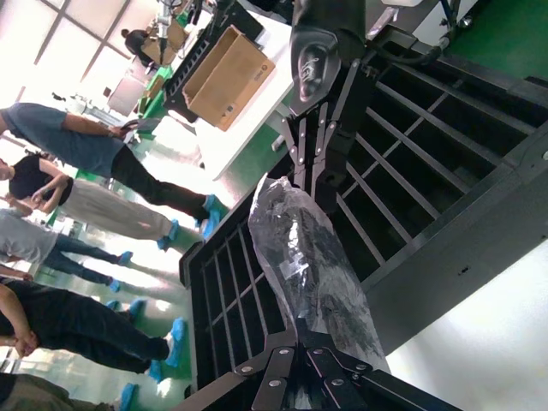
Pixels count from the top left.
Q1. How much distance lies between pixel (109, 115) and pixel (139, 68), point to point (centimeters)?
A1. My estimate is 94.0 centimeters.

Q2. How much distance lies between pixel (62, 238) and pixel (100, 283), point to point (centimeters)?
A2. My estimate is 58.1 centimeters.

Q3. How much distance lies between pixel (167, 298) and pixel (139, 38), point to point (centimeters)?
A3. My estimate is 449.8 centimeters.

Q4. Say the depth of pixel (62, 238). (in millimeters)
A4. It's roughly 3237 millimeters from the lens.

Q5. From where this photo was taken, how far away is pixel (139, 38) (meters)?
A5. Roughly 5.261 meters.

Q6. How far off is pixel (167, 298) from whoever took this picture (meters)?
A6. Depth: 2.517 meters.

